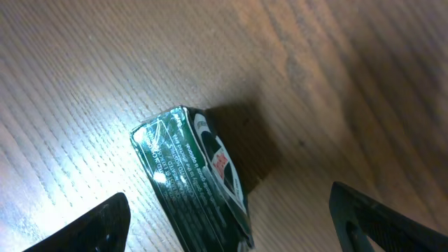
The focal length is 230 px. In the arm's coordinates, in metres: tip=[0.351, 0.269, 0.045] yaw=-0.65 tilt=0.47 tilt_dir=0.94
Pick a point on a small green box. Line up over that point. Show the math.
Small green box: pixel (185, 160)
Going straight down, the gripper lands at: (221, 208)
Error right in the image ~ -0.013 m
Error up in the image ~ 0.022 m
Image right, in the arm's axes = (cos(yaw), sin(yaw)) = (cos(-0.65), sin(-0.65)) = (0.796, -0.605)
Image up, in the arm's axes = (-sin(yaw), cos(yaw)) = (0.605, 0.796)
Move = error right * image right + error up * image up = -0.013 * (0.796, -0.605) + 0.022 * (0.605, 0.796) = (0.003, 0.025) m
Goal = tip + move = (0.351, 0.269) + (0.003, 0.025) = (0.354, 0.294) m
Distance to move = sqrt(0.003**2 + 0.025**2) = 0.025 m
Already lined up (within 0.02 m)? 0.025 >= 0.02, so no
